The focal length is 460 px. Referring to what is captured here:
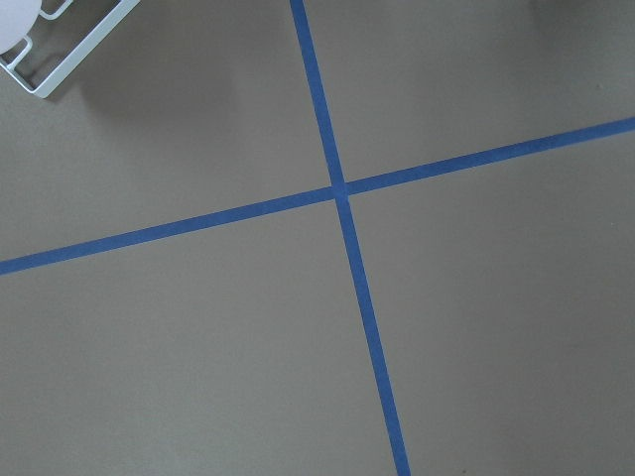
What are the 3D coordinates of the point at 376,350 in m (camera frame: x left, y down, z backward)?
(-0.044, 0.083, -0.349)

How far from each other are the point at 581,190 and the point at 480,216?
0.078 metres

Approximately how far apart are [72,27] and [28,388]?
27.9cm

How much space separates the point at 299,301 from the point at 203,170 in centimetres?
12.3

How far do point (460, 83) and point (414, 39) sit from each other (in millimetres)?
48

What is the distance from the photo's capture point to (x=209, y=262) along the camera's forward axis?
351 mm

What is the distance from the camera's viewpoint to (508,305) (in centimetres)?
34.7

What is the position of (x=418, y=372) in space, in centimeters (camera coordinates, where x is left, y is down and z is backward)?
(-7.6, 10.0, -34.9)

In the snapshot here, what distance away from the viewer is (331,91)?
34.7 cm

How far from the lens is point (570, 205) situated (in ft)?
1.131

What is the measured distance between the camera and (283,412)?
1.153 feet

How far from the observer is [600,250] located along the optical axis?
34.5cm

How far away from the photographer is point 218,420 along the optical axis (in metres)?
0.353

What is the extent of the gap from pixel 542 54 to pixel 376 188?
159mm

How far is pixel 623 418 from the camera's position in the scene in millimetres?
347

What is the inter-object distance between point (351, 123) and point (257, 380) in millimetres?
207

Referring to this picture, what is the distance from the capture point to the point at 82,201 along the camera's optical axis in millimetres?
352

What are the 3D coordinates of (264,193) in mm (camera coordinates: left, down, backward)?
(41, -35, -349)
